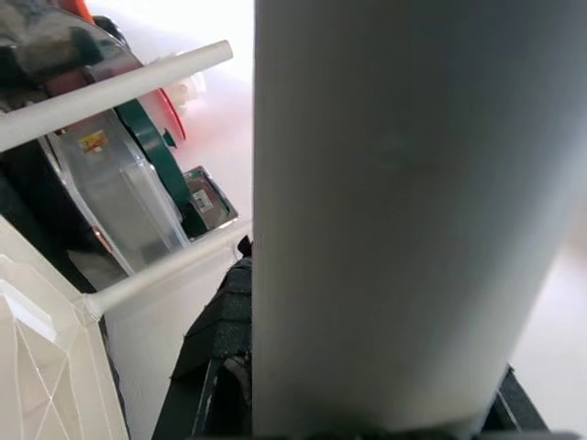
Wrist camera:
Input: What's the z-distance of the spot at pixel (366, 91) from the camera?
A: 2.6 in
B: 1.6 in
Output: B
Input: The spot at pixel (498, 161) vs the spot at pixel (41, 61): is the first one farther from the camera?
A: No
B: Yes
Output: A
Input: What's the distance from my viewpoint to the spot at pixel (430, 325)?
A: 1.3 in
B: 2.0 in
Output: B
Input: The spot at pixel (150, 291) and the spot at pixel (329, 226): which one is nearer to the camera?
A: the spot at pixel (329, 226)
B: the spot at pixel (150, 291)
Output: A
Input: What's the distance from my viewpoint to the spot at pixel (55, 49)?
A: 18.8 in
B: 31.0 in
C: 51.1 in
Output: B
